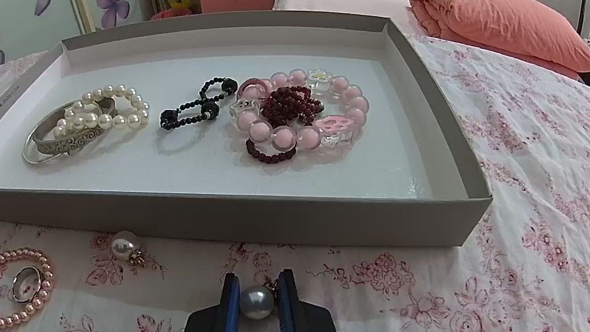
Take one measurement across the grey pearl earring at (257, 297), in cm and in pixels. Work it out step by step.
Real span ~ 1.3 cm
Endpoints: (257, 285), (257, 320)
Apparent span = 320 - 285 = 35 px
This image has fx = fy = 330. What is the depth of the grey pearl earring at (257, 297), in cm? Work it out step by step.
Distance = focal length * real span / apparent span = 330 * 1.3 / 35 = 12.3 cm
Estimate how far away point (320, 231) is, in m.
0.128
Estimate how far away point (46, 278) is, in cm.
13.5
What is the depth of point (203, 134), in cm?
19.3
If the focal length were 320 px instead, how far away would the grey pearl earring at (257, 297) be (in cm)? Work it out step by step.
Distance = focal length * real span / apparent span = 320 * 1.3 / 35 = 11.9 cm
